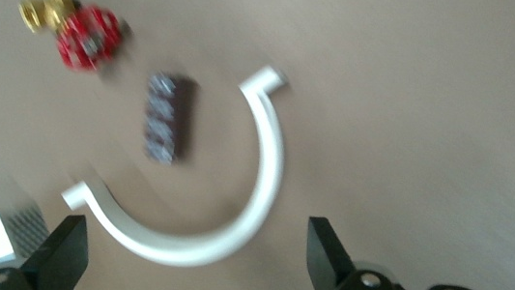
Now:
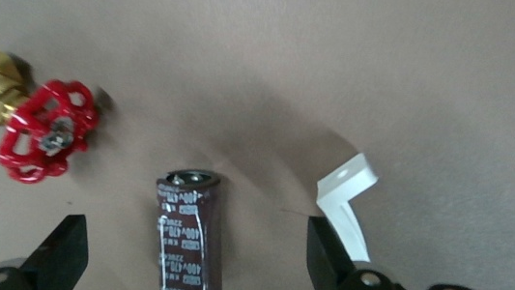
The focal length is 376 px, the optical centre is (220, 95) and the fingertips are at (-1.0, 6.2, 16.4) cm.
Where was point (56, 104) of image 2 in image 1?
[94, 21]
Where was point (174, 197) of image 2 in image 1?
[160, 85]
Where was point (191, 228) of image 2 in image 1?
[168, 106]
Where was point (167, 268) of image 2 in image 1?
[150, 127]
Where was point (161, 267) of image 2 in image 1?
[148, 129]
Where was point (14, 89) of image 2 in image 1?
[70, 13]
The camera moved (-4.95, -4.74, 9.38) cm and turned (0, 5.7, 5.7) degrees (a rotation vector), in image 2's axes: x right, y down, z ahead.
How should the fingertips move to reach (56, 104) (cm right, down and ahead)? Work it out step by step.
In image 1: (94, 21)
Lens distortion: small
Without the rotation = (94, 21) rotated by (0, -5.7, -5.7) degrees = (44, 33)
Disparity in y = 33 − 104 = -71 px
Pixels from centre = 33 − 95 = -62 px
Depth = (focal length × move down − pixels from centre × move ahead) ÷ disparity = (376 × (-4.74) − (-62) × 9.38) ÷ (-71) = (-1782.24 − (-581.56)) ÷ (-71) = -1200.68 ÷ (-71) = 16.9 cm
Right of the camera = (x − centre x) × depth ÷ focal length = (56 − 220) × 16.9 ÷ 376 = -7.4 cm
Down from the camera = (y − centre y) × depth ÷ focal length = (104 − 95) × 16.9 ÷ 376 = 0.4 cm
From the fingertips = (right, down, depth) − fingertips = (-7.4, 0.4, 16.9) − (-1.0, 6.2, 16.4) = (-6.4, -5.8, 0.5) cm
Is that point where the fingertips would close? no
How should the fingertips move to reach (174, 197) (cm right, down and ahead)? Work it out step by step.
In image 1: (160, 85)
Lens distortion: small
Without the rotation = (160, 85) rotated by (0, -5.7, -5.7) degrees = (120, 93)
Disparity in y = 93 − 197 = -104 px
Pixels from centre = 93 − 95 = -2 px
Depth = (focal length × move down − pixels from centre × move ahead) ÷ disparity = (376 × (-4.74) − (-2) × 9.38) ÷ (-104) = (-1782.24 − (-18.76)) ÷ (-104) = -1763.48 ÷ (-104) = 17.0 cm
Right of the camera = (x − centre x) × depth ÷ focal length = (174 − 220) × 17.0 ÷ 376 = -2.1 cm
Down from the camera = (y − centre y) × depth ÷ focal length = (197 − 95) × 17.0 ÷ 376 = 4.6 cm
From the fingertips = (right, down, depth) − fingertips = (-2.1, 4.6, 17.0) − (-1.0, 6.2, 16.4) = (-1.1, -1.6, 0.6) cm
Is that point where the fingertips would close? maybe
